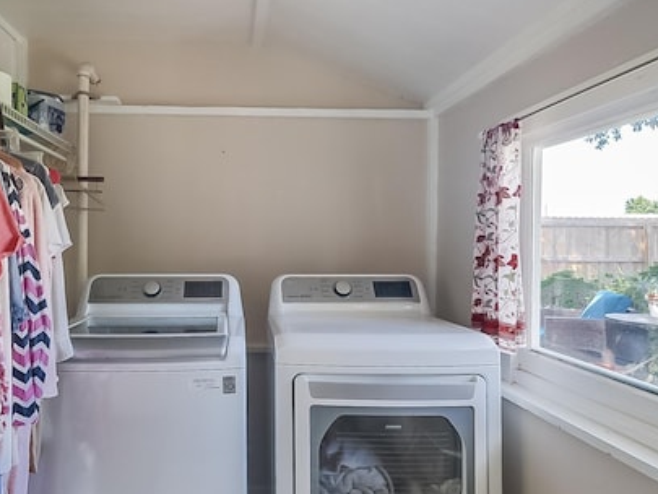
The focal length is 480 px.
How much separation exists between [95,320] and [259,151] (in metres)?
1.12

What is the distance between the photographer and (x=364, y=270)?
2.47m

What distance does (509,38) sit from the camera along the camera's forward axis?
174 cm

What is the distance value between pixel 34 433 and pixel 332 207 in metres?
1.64

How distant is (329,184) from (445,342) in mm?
1122

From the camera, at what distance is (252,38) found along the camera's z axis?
233cm

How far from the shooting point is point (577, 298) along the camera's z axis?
64.6 inches

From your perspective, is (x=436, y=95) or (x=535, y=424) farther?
(x=436, y=95)

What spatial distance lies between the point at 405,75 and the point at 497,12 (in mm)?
672

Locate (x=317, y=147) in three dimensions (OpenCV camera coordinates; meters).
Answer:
(-0.07, -0.49, 2.44)

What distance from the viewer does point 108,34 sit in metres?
2.27

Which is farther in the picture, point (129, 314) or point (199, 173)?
point (199, 173)

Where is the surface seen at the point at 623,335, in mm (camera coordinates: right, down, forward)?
(807, 253, 1467)

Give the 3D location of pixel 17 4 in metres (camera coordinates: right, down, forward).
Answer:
(-1.32, -1.03, 1.93)

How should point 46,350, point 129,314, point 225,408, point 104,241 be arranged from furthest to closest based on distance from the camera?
1. point 104,241
2. point 129,314
3. point 225,408
4. point 46,350

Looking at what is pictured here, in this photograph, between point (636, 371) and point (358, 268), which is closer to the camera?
point (636, 371)

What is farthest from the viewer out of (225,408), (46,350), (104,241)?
(104,241)

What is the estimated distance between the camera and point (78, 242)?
2.14 meters

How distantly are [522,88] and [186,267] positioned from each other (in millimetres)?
1581

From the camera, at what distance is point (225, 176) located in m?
2.35

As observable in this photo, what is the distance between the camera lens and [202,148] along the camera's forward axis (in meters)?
2.33

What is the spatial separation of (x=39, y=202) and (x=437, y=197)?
1813 millimetres

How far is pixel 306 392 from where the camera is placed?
1.46 m
